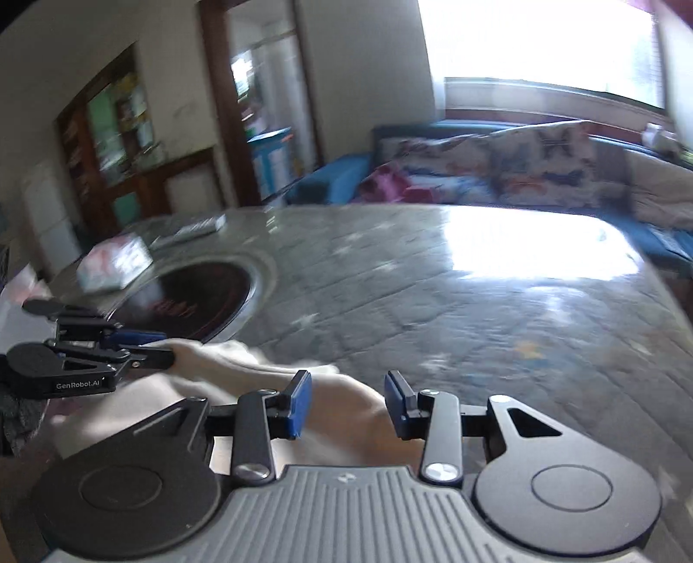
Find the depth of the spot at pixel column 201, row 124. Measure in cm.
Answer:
210.9cm
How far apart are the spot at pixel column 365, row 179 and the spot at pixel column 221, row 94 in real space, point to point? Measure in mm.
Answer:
1488mm
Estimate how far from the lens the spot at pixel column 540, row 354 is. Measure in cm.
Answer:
21.5cm
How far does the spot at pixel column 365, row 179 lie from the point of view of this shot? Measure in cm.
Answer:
150.6cm
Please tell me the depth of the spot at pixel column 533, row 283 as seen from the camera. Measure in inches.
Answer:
11.4in
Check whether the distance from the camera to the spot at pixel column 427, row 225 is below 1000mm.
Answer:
yes
